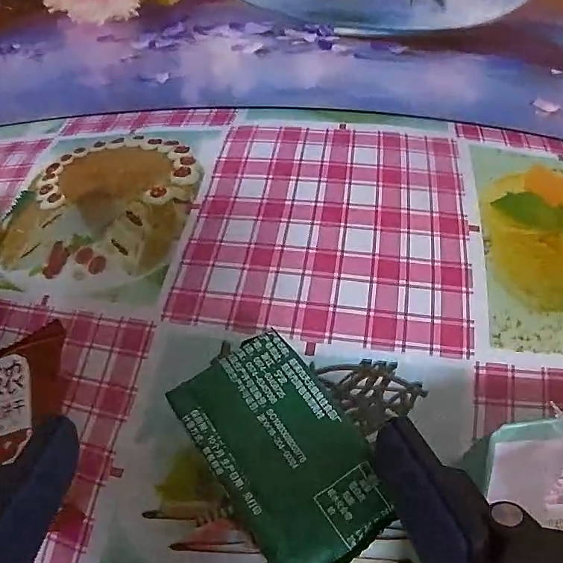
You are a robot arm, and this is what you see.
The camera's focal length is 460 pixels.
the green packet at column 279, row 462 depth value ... 12 cm
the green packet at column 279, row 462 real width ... 4 cm
